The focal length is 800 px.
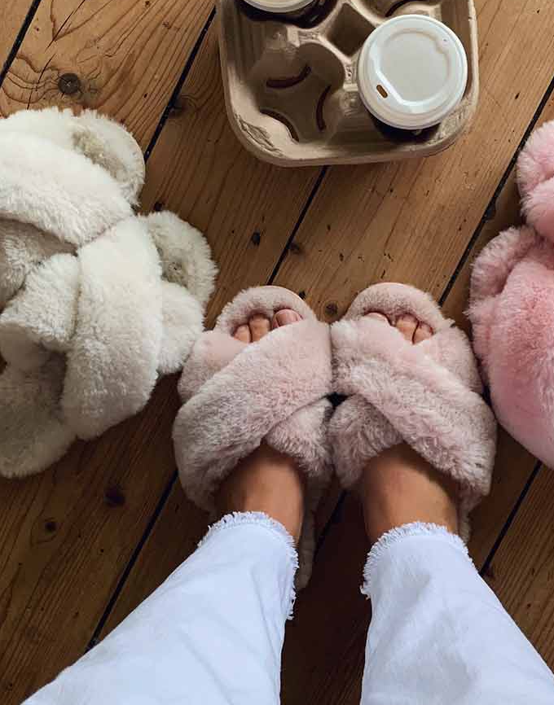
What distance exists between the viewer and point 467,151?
760mm

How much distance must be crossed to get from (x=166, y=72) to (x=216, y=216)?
144 mm

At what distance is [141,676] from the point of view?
0.50m

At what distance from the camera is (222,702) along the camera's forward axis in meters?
0.52

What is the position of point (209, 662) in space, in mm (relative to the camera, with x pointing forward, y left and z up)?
(535, 43, -203)

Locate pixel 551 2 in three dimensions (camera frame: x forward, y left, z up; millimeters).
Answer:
(754, -264, 339)

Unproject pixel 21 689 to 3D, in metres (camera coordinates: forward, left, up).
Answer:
(0.78, 0.24, -0.32)

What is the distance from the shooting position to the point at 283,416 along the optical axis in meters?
0.72

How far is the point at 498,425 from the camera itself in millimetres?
757

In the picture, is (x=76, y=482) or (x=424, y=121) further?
(x=76, y=482)

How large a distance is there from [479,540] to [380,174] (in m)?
0.37

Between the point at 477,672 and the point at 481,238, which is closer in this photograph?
the point at 477,672

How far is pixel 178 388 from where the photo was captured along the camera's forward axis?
0.76 m

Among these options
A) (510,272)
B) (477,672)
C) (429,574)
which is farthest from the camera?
(510,272)

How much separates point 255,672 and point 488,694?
0.53 ft

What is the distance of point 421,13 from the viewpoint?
2.31ft

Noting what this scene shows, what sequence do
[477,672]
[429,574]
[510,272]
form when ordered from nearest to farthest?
[477,672] < [429,574] < [510,272]

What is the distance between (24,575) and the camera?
787 millimetres

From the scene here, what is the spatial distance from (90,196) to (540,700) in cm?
53

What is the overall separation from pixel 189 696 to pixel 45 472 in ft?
1.13

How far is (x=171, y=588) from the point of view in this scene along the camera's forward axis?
0.59 metres

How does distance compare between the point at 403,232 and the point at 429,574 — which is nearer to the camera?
the point at 429,574

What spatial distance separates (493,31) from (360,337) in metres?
0.33
